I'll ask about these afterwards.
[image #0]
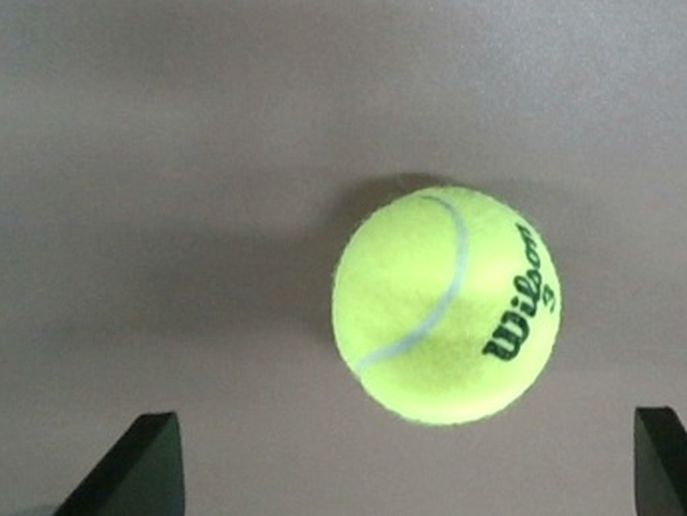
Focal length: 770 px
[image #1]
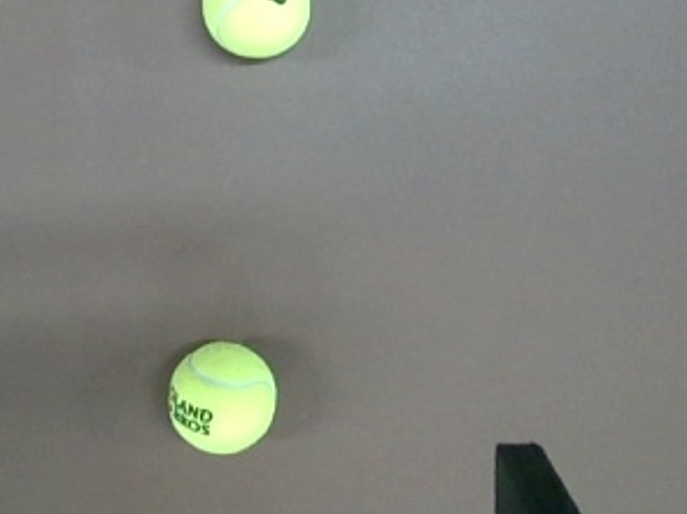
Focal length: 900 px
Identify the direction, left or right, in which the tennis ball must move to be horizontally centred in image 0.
left
